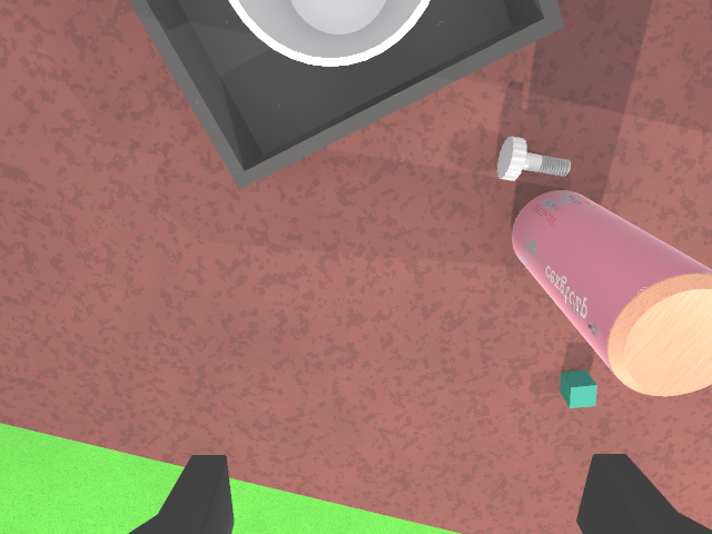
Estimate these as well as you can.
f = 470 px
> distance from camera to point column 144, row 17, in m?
about 0.209 m
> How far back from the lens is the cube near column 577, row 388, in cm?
about 32.2 cm
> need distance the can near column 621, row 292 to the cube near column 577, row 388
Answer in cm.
about 16.9 cm
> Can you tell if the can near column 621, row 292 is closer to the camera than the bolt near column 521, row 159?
yes
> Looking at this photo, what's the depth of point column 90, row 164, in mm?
about 286 mm
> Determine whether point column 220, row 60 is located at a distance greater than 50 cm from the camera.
no
